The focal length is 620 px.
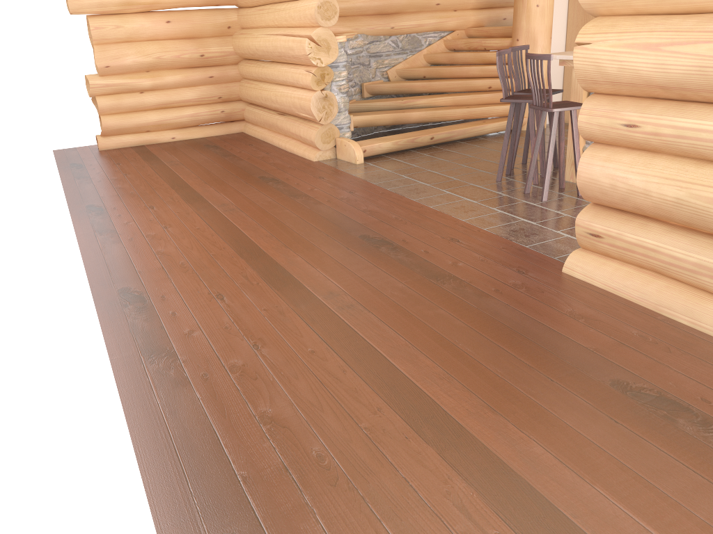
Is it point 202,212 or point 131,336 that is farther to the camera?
point 202,212

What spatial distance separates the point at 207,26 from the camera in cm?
982

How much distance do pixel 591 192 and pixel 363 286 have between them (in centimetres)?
161

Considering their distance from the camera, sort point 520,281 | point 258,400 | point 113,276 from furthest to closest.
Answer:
point 113,276 → point 520,281 → point 258,400

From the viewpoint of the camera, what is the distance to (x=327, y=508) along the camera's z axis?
91.6 inches

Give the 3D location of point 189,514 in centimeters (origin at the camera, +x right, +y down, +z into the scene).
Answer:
(-63, 94, 234)

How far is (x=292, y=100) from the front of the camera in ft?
27.2

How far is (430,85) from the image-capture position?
9.18 meters

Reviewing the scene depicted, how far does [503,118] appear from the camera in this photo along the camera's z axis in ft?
30.0

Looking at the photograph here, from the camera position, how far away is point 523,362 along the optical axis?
10.5 feet

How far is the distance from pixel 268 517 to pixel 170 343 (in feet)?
5.26

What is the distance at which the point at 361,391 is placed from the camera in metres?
3.04

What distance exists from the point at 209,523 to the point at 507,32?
28.6ft

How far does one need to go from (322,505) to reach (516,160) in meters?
5.90

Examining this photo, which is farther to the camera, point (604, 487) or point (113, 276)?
point (113, 276)

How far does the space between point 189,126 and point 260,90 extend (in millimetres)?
1586

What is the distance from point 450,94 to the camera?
9.24 metres

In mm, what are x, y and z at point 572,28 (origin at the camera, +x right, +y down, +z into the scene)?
(3179, -3517, 9079)

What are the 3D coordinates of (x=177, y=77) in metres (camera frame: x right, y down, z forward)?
(-2.85, -3.02, 9.83)

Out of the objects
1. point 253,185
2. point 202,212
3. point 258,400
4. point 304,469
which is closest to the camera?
point 304,469

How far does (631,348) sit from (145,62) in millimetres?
8593

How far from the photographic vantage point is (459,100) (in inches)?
355

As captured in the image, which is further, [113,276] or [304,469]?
[113,276]
